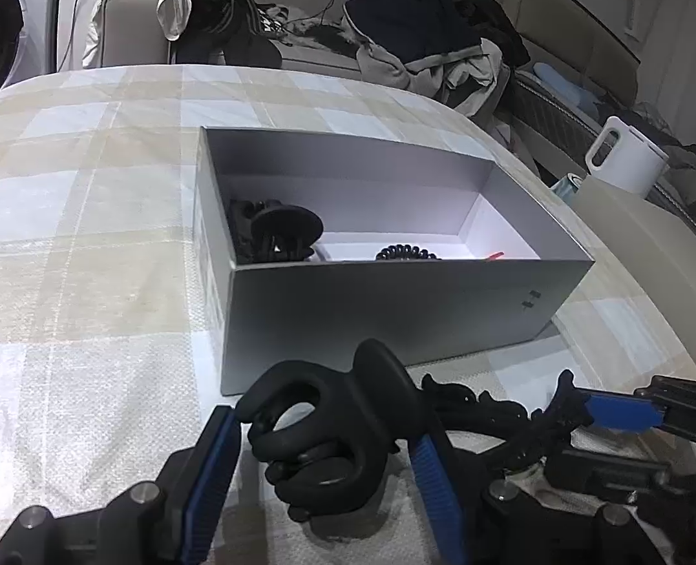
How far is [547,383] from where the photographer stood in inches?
7.79

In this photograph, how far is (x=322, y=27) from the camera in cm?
113.4

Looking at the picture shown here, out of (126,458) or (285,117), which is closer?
(126,458)

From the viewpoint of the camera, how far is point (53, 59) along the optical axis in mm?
808

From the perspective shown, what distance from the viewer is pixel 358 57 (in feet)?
3.558

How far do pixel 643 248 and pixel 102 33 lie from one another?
113.9 centimetres

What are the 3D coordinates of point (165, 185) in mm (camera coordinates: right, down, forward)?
(-114, -64, 228)

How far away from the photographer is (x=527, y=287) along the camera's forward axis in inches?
6.61

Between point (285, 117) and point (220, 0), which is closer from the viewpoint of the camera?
point (285, 117)

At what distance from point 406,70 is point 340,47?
0.227 meters

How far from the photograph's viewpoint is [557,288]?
18.5 centimetres

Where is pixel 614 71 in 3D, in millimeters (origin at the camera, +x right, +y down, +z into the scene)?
(2080, -1690, 2256)

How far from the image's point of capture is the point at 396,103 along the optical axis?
51.5 centimetres

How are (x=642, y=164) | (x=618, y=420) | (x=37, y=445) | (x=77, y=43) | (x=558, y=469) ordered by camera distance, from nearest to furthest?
(x=37, y=445)
(x=558, y=469)
(x=618, y=420)
(x=642, y=164)
(x=77, y=43)

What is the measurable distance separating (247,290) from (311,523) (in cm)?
8.0

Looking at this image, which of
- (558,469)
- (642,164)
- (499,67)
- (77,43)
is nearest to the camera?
(558,469)

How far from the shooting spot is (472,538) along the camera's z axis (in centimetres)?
6.4

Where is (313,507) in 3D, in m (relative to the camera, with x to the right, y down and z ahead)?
(-0.009, 0.062, 0.097)

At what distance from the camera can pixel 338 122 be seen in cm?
38.7

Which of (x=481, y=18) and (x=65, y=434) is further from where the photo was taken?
(x=481, y=18)

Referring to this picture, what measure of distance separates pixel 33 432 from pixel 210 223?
10.2cm

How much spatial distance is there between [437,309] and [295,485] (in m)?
0.084

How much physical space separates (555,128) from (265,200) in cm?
198.4
